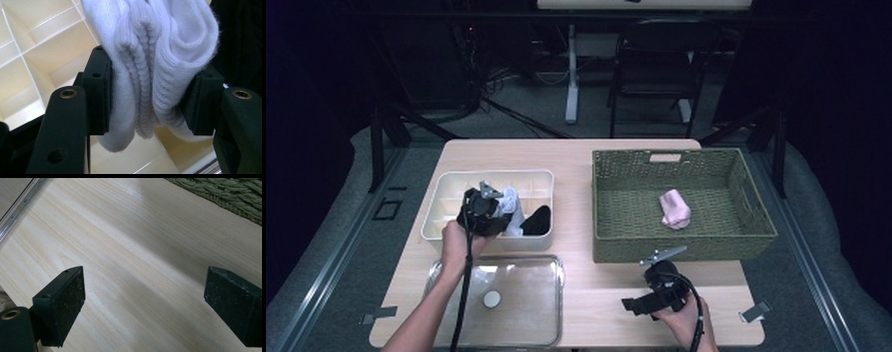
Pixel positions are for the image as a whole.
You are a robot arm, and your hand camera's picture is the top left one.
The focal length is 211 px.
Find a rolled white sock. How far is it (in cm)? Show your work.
Location: (152, 37)
Edges: (104, 49), (218, 34)
Size in the image = √((218 − 104)² + (49 − 34)²) = 115 px
Actual size ≈ 4.8 cm
Depth = focal length × actual size ÷ size in the image = 211 × 4.8 ÷ 115 = 8.8 cm
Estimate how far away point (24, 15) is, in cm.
21.5
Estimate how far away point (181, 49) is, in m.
0.08
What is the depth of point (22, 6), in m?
0.21
